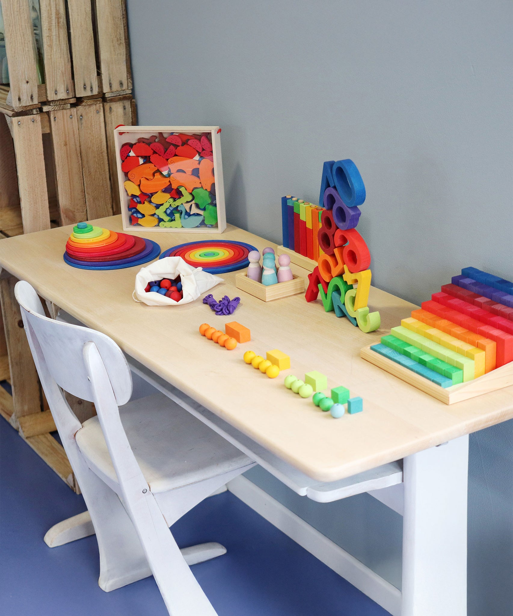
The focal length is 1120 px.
the rainbow concentric disc located at x=213, y=254 longest dimension (meters)	0.2
the wooden plank of pallet located at x=31, y=172 distance from the rainbow concentric disc located at x=213, y=254 (meters)	0.6
camera range to the wooden box with colorful shapes (meters)	2.6
